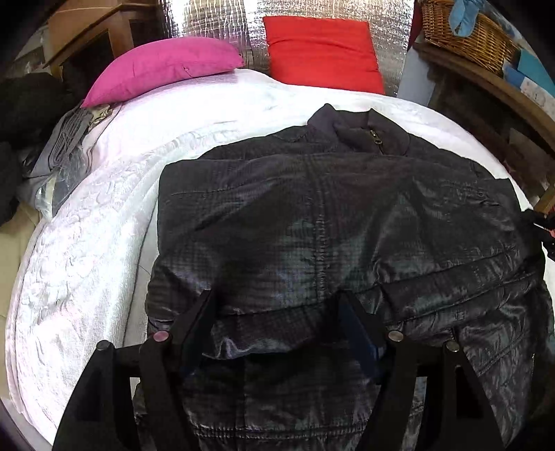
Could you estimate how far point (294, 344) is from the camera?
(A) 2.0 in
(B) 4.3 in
B
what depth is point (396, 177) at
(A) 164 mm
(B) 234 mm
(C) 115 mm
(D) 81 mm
A
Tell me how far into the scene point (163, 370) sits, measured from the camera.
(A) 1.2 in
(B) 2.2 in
B
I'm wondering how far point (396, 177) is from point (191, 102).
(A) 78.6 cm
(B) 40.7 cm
B
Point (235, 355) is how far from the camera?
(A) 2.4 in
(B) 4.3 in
B
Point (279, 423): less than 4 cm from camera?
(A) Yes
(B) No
B
